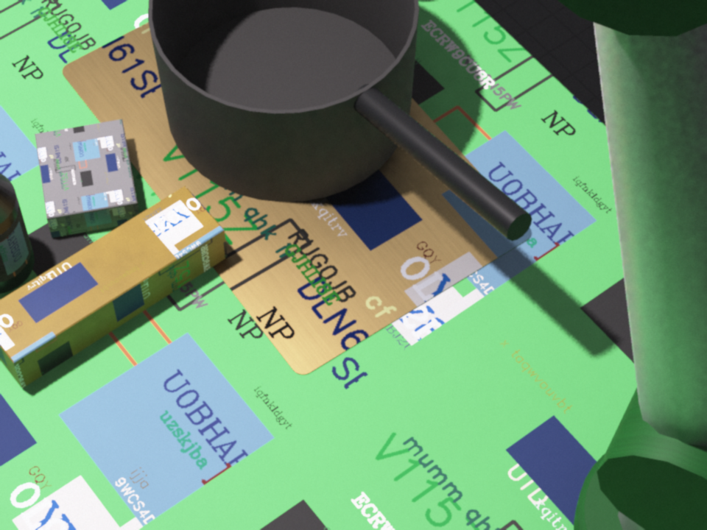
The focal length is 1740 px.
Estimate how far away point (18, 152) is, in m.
1.356
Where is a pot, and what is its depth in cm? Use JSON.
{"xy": [301, 74], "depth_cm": 139.1}
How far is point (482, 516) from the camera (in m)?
1.191
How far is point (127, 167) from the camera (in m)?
1.314
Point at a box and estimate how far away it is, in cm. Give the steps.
Position in the image: (86, 177)
Opposite edges: (77, 127), (95, 230)
Size in the image = √((95 − 77)² + (230 − 127)²) = 105 px
Real size ≈ 8.4 cm
Distance from the camera = focal length × real size / size in the image = 1740 × 8.4 / 105 = 139.2 cm
